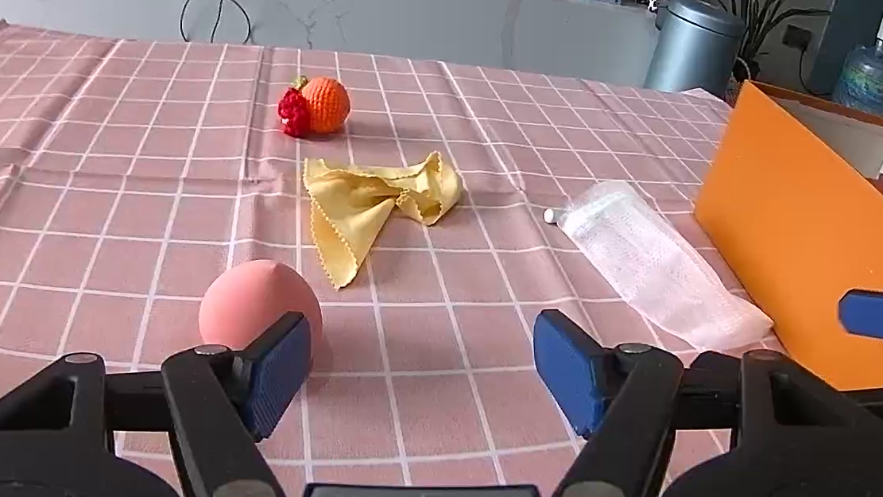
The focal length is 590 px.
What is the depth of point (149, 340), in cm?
24.6
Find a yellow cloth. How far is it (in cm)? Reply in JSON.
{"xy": [354, 201], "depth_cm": 36.0}
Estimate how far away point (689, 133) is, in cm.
57.7
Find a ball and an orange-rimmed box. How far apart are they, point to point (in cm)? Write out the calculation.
Ball: at (252, 295), depth ≈ 21.9 cm
Orange-rimmed box: at (791, 208), depth ≈ 32.0 cm
Gap across the image ≈ 29.9 cm
Depth gap = 32.0 − 21.9 = 10.1 cm
Total distance = √(gap across the image² + depth gap²) = √(29.9² + 10.1²) = 31.6 cm
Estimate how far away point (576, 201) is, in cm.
39.4
